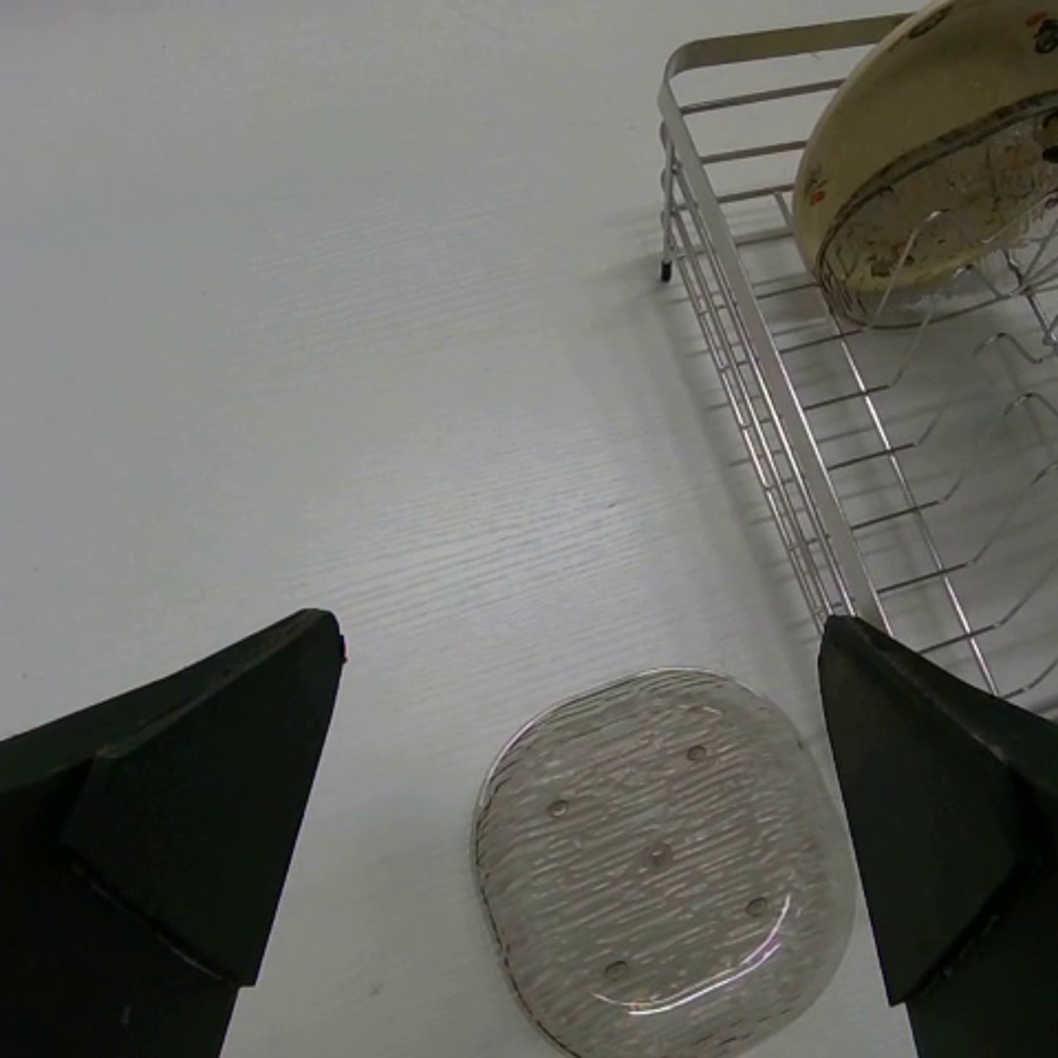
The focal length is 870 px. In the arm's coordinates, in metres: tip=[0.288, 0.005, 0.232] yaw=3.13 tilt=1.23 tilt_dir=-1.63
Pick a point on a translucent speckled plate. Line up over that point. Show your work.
Translucent speckled plate: at (668, 876)
Where the gripper would land: (517, 756)
Error right in the image ≈ 0.064 m
Error up in the image ≈ -0.047 m
Image right, in the arm's axes = (cos(yaw), sin(yaw)) = (cos(3.13), sin(3.13)) = (-1.000, 0.012)
Image up, in the arm's axes = (-sin(yaw), cos(yaw)) = (-0.012, -1.000)
Move = error right · image right + error up · image up = 0.064 · (-1.000, 0.012) + (-0.047) · (-0.012, -1.000) = (-0.063, 0.048) m
Goal = tip + move = (0.288, 0.005) + (-0.063, 0.048) = (0.225, 0.053) m
Distance to move = √((-0.063)² + 0.048²) = 0.079 m
Lined up before the move (within 0.02 m)? 0.079 ≥ 0.02, so no
